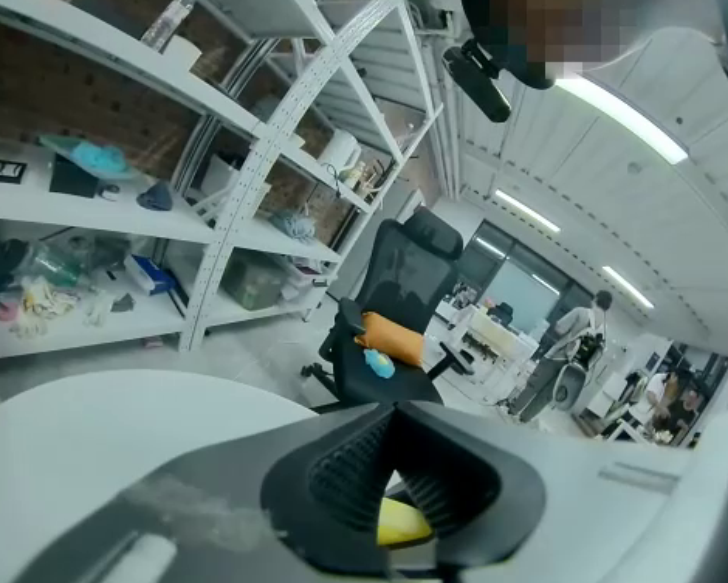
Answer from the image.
Relative to the camera, the surface at [257, 286] sits at a depth of four feet.
The camera is separated from the surface at [507, 138] by seven feet.
The direct distance between the surface at [312, 214] and the surface at [454, 163] works out to eight feet.
The segment joining the surface at [233, 158] and the surface at [243, 186] has a length of two feet.
